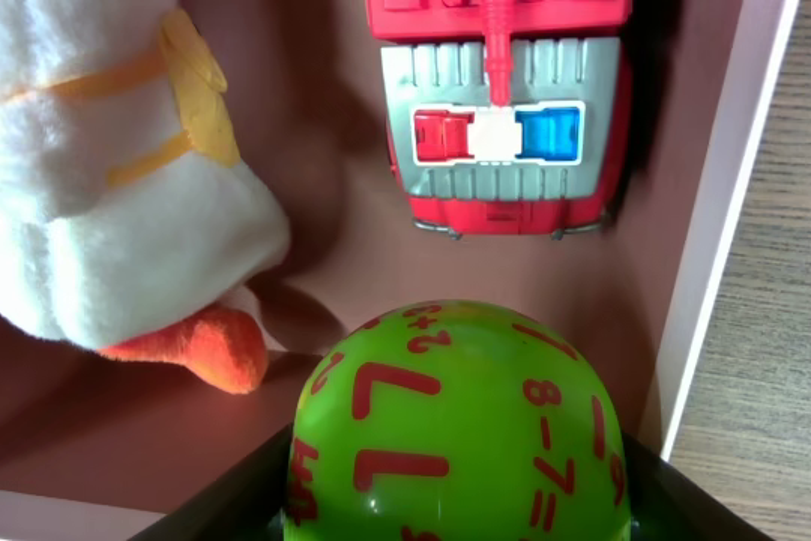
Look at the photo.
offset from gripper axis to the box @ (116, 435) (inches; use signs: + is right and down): -4.4, 1.6
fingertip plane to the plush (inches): 1.5
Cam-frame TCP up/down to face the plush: up
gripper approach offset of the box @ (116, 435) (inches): 1.8
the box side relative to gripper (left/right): left
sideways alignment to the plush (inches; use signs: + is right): -3.1
